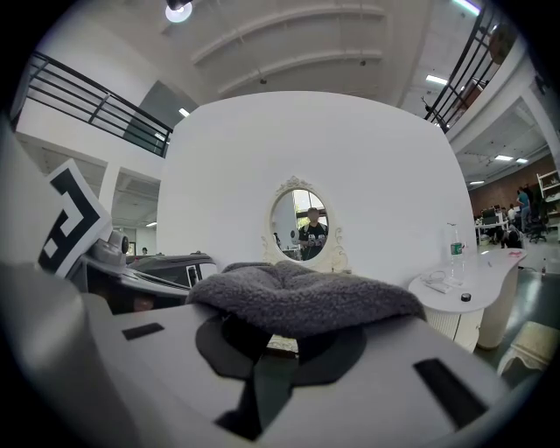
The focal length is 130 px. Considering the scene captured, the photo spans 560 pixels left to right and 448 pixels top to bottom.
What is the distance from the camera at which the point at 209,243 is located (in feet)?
4.081

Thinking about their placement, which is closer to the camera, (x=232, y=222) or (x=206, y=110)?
(x=232, y=222)

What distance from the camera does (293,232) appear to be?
102.2 cm

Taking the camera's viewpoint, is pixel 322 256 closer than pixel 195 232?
Yes

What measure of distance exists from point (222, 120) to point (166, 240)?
1.827 meters

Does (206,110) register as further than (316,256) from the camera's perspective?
Yes

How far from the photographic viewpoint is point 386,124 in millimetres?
827

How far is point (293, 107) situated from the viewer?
3.568 feet

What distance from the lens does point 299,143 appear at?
1034 mm

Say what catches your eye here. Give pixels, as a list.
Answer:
- mirror (305, 224)
- cloth (302, 297)

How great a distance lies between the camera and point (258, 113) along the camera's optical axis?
1.218 metres

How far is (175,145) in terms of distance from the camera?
5.793 ft

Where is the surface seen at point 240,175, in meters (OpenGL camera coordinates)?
(-0.399, 0.452, -1.193)

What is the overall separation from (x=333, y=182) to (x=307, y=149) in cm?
36.5

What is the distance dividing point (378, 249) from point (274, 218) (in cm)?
81.7

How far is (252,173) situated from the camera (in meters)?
1.150

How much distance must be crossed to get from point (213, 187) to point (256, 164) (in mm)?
552

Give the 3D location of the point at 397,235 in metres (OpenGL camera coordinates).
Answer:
(0.816, -0.092, -0.761)
